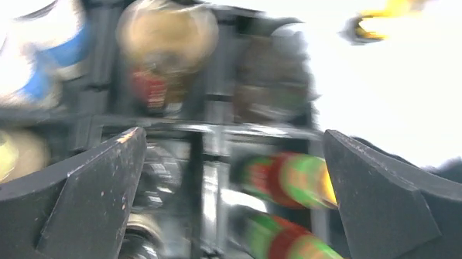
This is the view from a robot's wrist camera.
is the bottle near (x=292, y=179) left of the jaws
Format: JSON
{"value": false}

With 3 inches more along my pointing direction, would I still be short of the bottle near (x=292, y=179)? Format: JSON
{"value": false}

